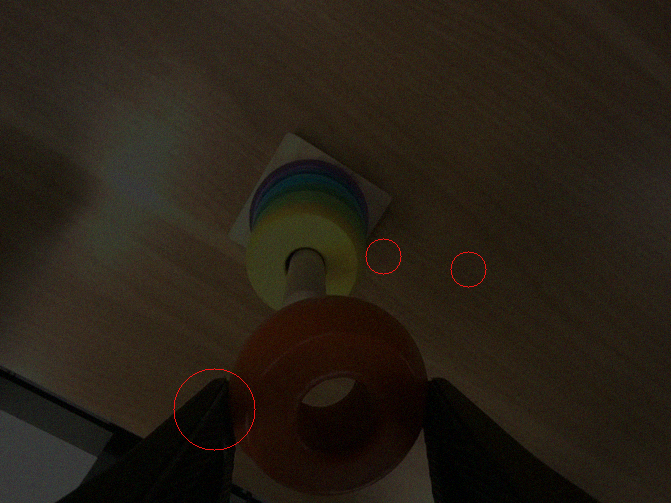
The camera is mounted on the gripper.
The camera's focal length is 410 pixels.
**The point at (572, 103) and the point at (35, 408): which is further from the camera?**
The point at (35, 408) sits farther back.

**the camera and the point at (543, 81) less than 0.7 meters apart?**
Yep

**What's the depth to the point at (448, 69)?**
The camera is 0.280 meters from the point at (448, 69).

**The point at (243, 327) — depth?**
It's roughly 0.320 meters from the lens.

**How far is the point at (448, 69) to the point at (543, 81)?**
Just about 0.069 meters.

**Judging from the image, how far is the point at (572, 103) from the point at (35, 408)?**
Around 0.497 meters.

